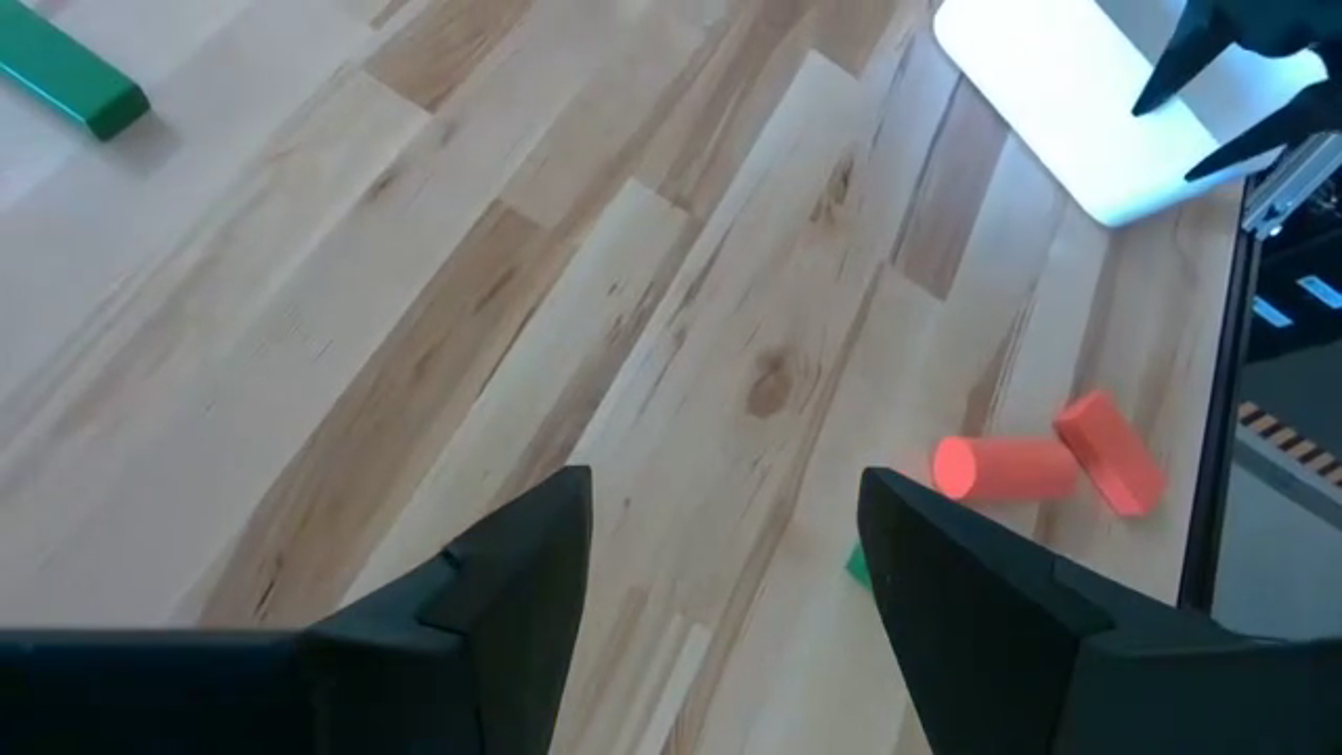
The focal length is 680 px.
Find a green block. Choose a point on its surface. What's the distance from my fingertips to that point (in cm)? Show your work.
Where the fingertips would meet: at (738, 502), depth ≈ 11.0 cm
Green block: at (49, 61), depth ≈ 25.3 cm
Forward = object depth - fingertip depth = 25.3 - 11.0 = 14.3 cm
Right of the fingertips ≈ -24.5 cm
Down from the fingertips ≈ -14.0 cm
Distance = √(forward² + right² + down²) = √(14.3² + (-24.5)² + (-14.0)²) = 31.6 cm
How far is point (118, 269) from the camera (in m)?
0.253
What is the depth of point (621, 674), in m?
0.266
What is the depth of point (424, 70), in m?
0.315
